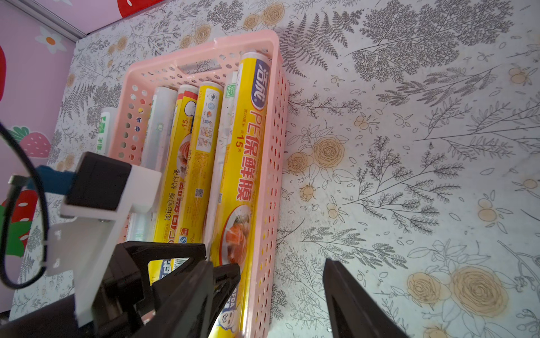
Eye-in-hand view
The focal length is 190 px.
Prompt: quick check: the pink basket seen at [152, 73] left or right of the tool tip
Response: Left, no doubt.

Prompt: Let me know the depth of the pink basket.
Response: I'd estimate 29.7cm.

Prompt: Along the hand's up/down axis, how far is the pink basket from the gripper's pointing line?
Response: Move 7.6cm up.

